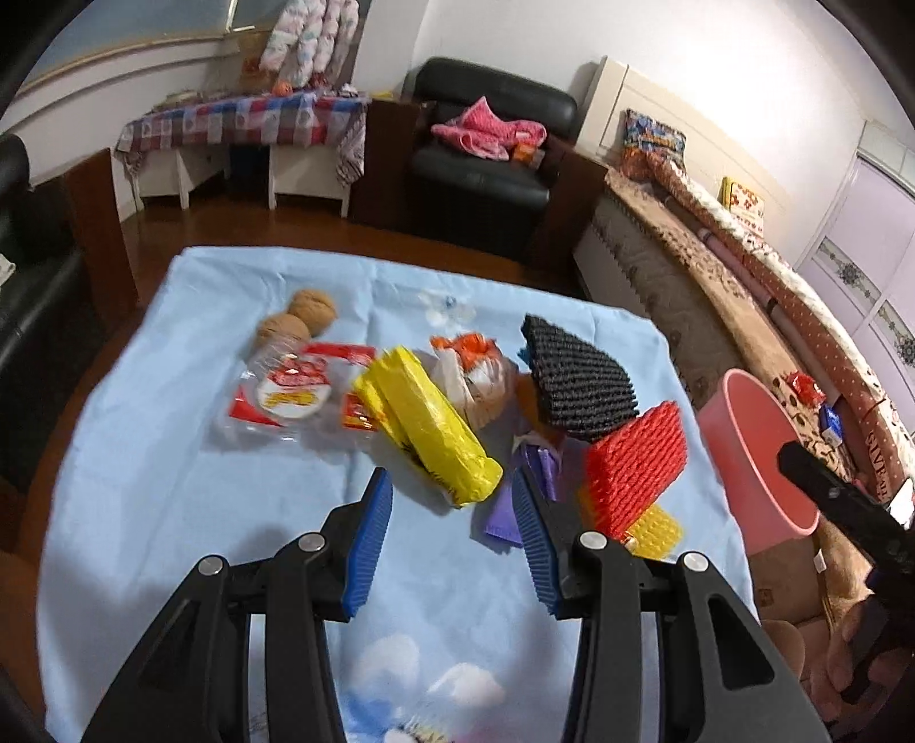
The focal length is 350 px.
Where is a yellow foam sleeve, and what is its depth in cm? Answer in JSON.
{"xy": [395, 385], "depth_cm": 17.8}
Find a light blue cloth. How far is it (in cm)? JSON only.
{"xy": [452, 646], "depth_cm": 14.1}
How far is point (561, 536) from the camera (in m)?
0.08
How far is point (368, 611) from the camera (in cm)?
14.2
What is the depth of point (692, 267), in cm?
67.9
